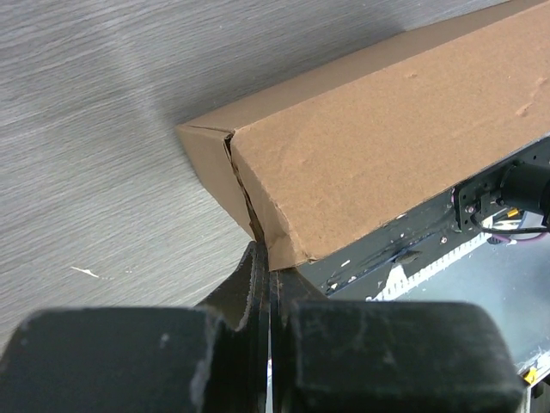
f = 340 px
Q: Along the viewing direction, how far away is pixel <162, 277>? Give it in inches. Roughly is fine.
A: 13 in
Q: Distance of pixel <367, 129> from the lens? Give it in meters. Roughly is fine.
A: 0.15 m
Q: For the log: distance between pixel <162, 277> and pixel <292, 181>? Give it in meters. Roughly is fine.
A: 0.23 m
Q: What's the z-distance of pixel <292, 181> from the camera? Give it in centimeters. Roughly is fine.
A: 14 cm
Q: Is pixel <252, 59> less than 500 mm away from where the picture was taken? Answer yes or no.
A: yes
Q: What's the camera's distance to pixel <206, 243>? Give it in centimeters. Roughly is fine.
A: 33 cm
